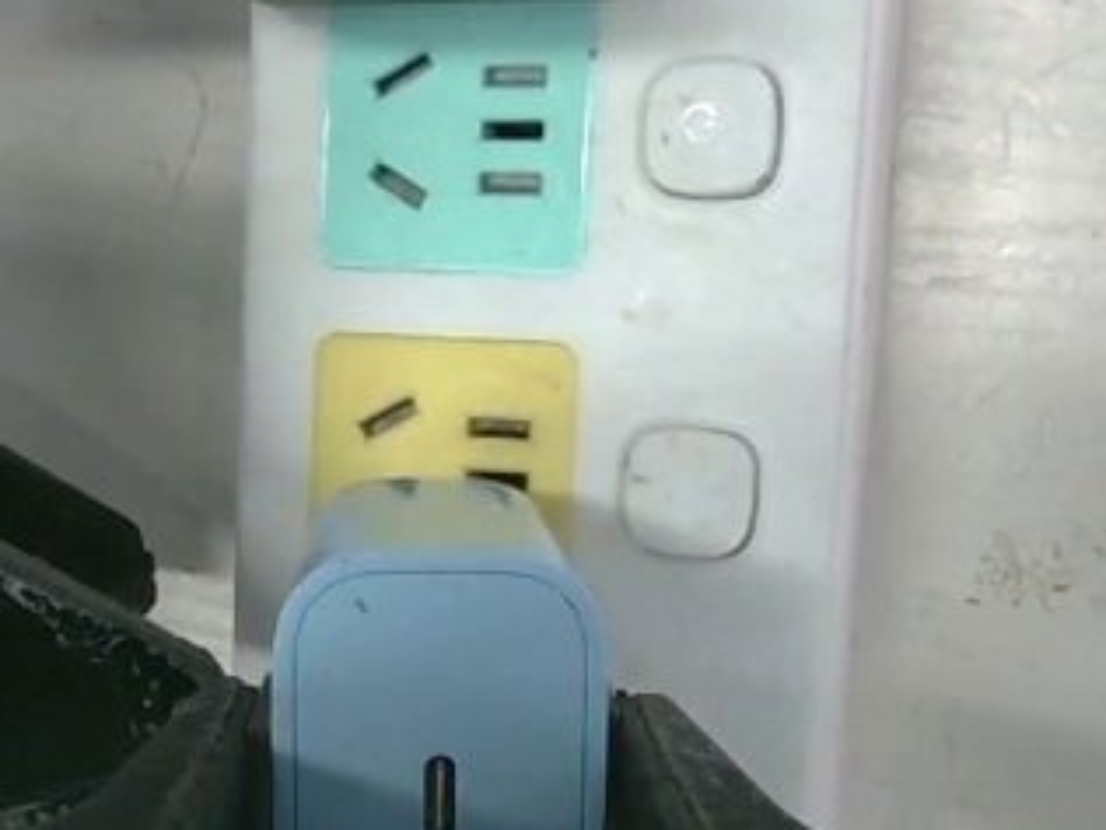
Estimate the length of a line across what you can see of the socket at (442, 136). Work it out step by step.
Actual size ≈ 3.3 cm
Edge pixels: (327, 133), (590, 141)
Size in pixels = √((590 - 327)² + (141 - 133)²) = 263 px
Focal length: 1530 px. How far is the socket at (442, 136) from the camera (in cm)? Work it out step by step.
Distance from the camera = focal length × actual size / size in pixels = 1530 × 3.3 / 263 = 19.2 cm
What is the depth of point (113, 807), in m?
0.106
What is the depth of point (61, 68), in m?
0.232
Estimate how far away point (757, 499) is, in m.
0.177
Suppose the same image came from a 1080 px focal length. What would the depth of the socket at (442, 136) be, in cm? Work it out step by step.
Distance from the camera = focal length × actual size / size in pixels = 1080 × 3.3 / 263 = 13.6 cm
